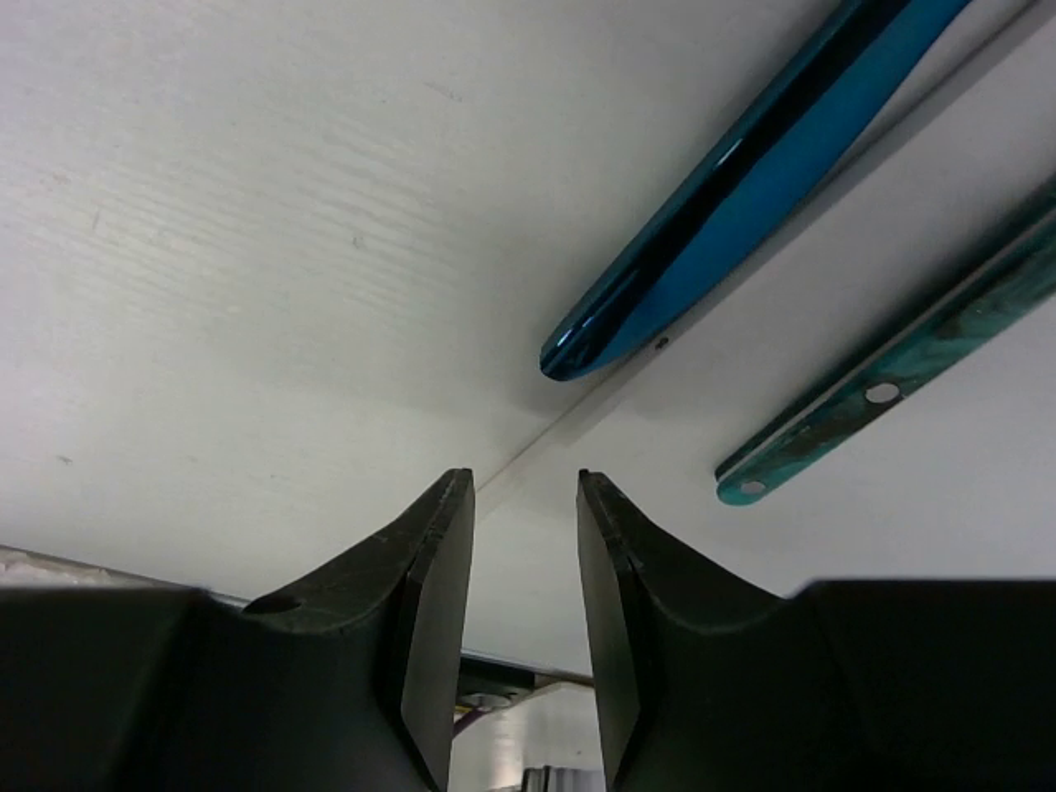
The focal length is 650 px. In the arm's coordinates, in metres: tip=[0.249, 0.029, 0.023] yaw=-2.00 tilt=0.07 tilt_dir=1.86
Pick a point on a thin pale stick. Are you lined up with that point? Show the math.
Thin pale stick: at (561, 433)
Spot straight below the gripper: (527, 411)
Gap right in the picture ~ 0.009 m
Gap up in the picture ~ -0.009 m
Picture right, in the arm's axes = (cos(yaw), sin(yaw)) = (cos(-2.00), sin(-2.00)) = (-0.416, -0.909)
Picture up, in the arm's axes = (-sin(yaw), cos(yaw)) = (0.909, -0.416)
Move = gap right * picture right + gap up * picture up = 0.009 * (-0.416, -0.909) + (-0.009) * (0.909, -0.416) = (-0.012, -0.004) m
Target = tip + move = (0.249, 0.029) + (-0.012, -0.004) = (0.237, 0.025) m
Length of the move = sqrt((-0.012)**2 + (-0.004)**2) = 0.013 m
Lined up (within 0.02 m)? 0.013 < 0.02, so yes
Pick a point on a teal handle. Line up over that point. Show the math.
Teal handle: at (891, 388)
Spot straight below the gripper: (527, 411)
Gap right in the picture ~ 0.076 m
Gap up in the picture ~ 0.025 m
Picture right, in the arm's axes = (cos(yaw), sin(yaw)) = (cos(-2.00), sin(-2.00)) = (-0.416, -0.909)
Picture up, in the arm's axes = (-sin(yaw), cos(yaw)) = (0.909, -0.416)
Move = gap right * picture right + gap up * picture up = 0.076 * (-0.416, -0.909) + 0.025 * (0.909, -0.416) = (-0.009, -0.079) m
Target = tip + move = (0.249, 0.029) + (-0.009, -0.079) = (0.240, -0.050) m
Length of the move = sqrt((-0.009)**2 + (-0.079)**2) = 0.080 m
Lined up to begin with (within 0.02 m)? 0.080 >= 0.02, so no
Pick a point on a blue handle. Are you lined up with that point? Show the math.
Blue handle: at (743, 182)
Spot straight below the gripper: (527, 411)
Gap right in the picture ~ 0.035 m
Gap up in the picture ~ 0.070 m
Picture right, in the arm's axes = (cos(yaw), sin(yaw)) = (cos(-2.00), sin(-2.00)) = (-0.416, -0.909)
Picture up, in the arm's axes = (-sin(yaw), cos(yaw)) = (0.909, -0.416)
Move = gap right * picture right + gap up * picture up = 0.035 * (-0.416, -0.909) + 0.070 * (0.909, -0.416) = (0.049, -0.061) m
Target = tip + move = (0.249, 0.029) + (0.049, -0.061) = (0.298, -0.032) m
Length of the move = sqrt(0.049**2 + (-0.061)**2) = 0.078 m
Lined up (within 0.02 m)? 0.078 >= 0.02, so no
